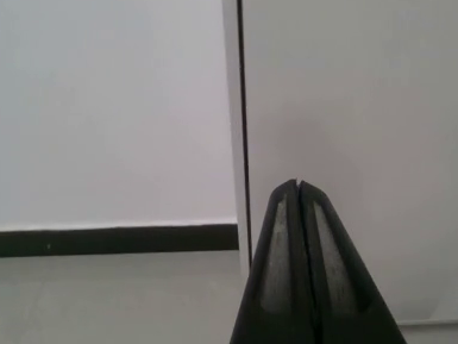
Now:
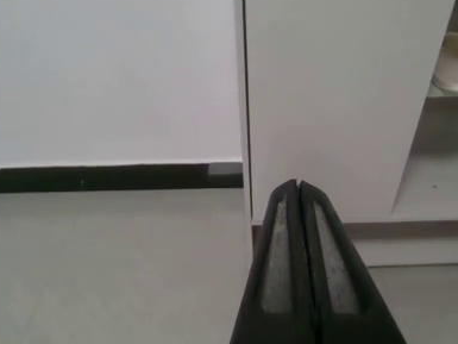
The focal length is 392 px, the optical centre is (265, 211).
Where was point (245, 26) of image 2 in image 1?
[242, 116]
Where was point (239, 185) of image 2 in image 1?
[235, 247]
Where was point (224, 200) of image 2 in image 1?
[218, 265]
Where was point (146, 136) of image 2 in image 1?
[122, 196]
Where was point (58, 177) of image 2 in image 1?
[17, 243]
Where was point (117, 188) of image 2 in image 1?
[89, 253]
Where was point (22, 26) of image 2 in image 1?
out of view
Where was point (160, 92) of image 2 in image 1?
[136, 148]
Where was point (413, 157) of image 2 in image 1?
hidden
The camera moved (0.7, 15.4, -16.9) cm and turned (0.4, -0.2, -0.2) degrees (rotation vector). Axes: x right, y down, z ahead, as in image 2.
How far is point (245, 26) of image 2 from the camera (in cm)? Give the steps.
Match in image 1: (242, 116)
Lens distortion: small
Corrected for the turn = (242, 116) rotated by (-0.4, 0.2, 0.2) degrees = (244, 119)
Parallax in y = 119 − 26 = 93 px
Pixels from centre = 119 − 211 = -92 px
Depth = (focal length × move down − pixels from centre × move ahead) / parallax = (392 × 15.4 − (-92) × (-16.9)) / 93 = (6036.8 − 1554.8) / 93 = 4482 / 93 = 48.2 cm
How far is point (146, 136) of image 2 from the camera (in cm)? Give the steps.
Match in image 1: (122, 196)
Lens distortion: small
Corrected for the turn = (122, 196) rotated by (-0.4, 0.2, 0.2) degrees = (124, 198)
Parallax in y = 198 − 136 = 62 px
Pixels from centre = 198 − 211 = -13 px
Depth = (focal length × move down − pixels from centre × move ahead) / parallax = (392 × 15.4 − (-13) × (-16.9)) / 62 = (6036.8 − 219.7) / 62 = 5817.1 / 62 = 93.8 cm
